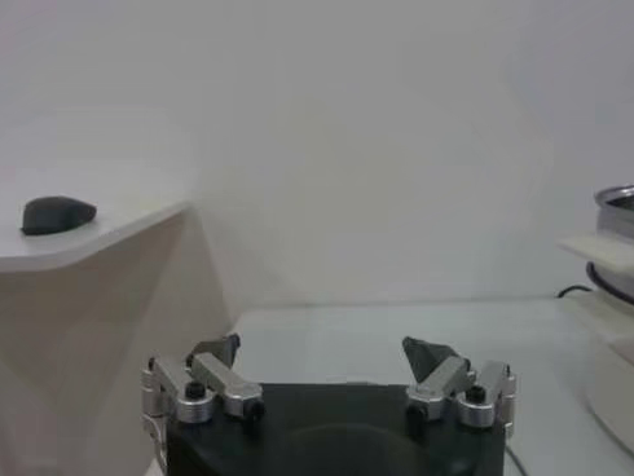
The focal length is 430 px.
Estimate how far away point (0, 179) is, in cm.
73.1
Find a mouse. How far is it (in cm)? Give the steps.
Location: (53, 214)
Opposite edges: (23, 216), (95, 216)
Apparent size = 95 - 23 = 72 px
Real size ~ 8.3 cm
Depth = focal length * real size / apparent size = 430 * 8.3 / 72 = 49.6 cm
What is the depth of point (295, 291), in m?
0.757
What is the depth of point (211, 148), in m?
0.695
